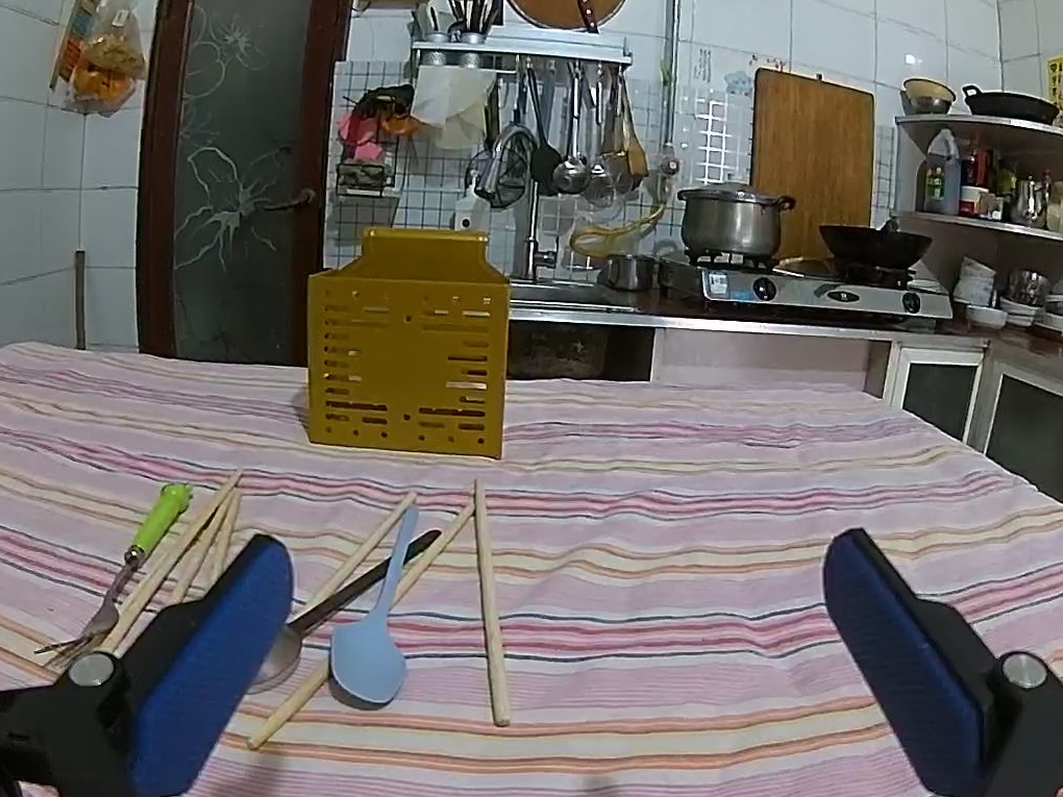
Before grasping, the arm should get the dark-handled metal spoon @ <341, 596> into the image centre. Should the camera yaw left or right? Left.
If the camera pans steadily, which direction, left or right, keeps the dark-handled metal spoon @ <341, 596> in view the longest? Left.
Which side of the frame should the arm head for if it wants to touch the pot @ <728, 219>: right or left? Right.
